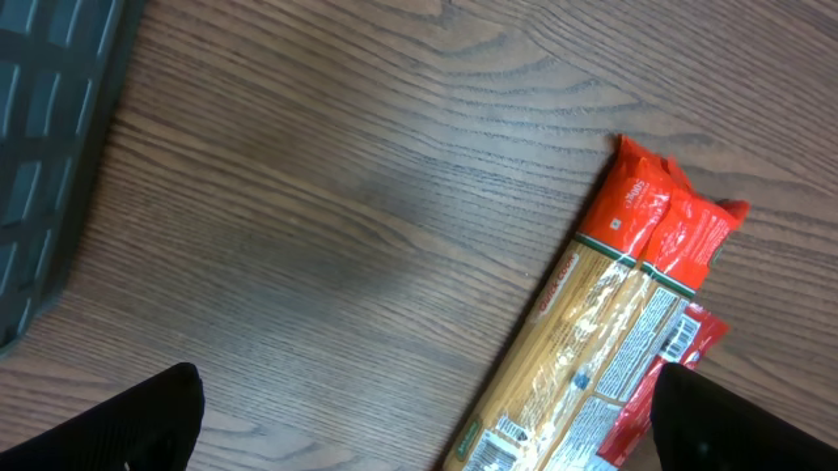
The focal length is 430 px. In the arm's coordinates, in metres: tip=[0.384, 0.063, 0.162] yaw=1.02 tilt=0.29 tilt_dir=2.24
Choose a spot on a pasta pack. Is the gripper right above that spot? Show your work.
Pasta pack: at (591, 327)
Where the gripper would land: (391, 240)
Error right in the picture ≈ 0.118 m
Error up in the picture ≈ -0.049 m
Picture right, in the arm's axes = (cos(yaw), sin(yaw)) = (cos(1.02), sin(1.02)) = (0.523, 0.852)
Picture up, in the arm's axes = (-sin(yaw), cos(yaw)) = (-0.852, 0.523)
Move = error right × picture right + error up × picture up = 0.118 × (0.523, 0.852) + (-0.049) × (-0.852, 0.523) = (0.103, 0.075) m
Goal = tip + move = (0.384, 0.063) + (0.103, 0.075) = (0.487, 0.138) m
Distance to move = √(0.103² + 0.075²) = 0.127 m
Lined up (within 0.02 m)? 0.127 ≥ 0.02, so no
